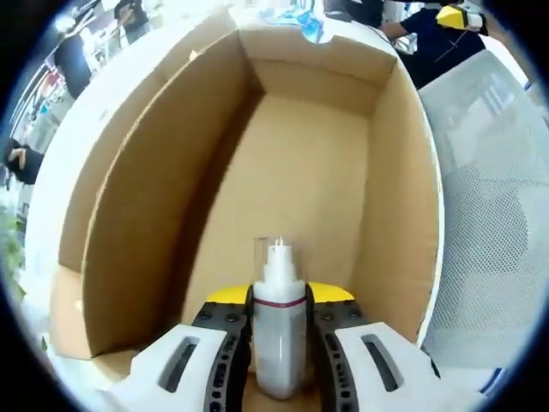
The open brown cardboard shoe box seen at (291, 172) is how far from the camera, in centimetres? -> 15.7 cm
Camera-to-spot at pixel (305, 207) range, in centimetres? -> 14.8 cm
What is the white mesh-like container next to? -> The open brown box
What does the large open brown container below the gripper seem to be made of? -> It seems to be made of cardboard.
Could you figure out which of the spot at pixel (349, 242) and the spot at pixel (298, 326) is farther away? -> the spot at pixel (349, 242)
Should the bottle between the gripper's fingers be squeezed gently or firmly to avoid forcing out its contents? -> Gently
